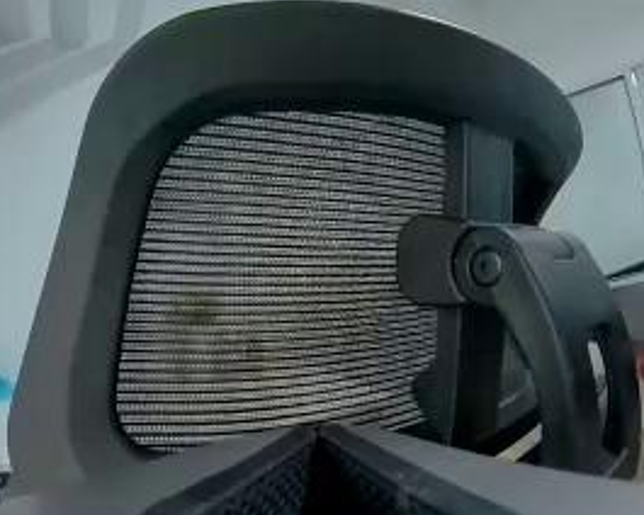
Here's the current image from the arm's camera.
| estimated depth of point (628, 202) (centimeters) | 202 |
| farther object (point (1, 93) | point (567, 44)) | point (567, 44) |
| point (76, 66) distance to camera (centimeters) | 112 |
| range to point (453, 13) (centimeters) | 252 |
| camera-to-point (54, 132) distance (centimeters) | 107 |
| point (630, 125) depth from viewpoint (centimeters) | 193 |
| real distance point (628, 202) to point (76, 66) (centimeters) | 311 |
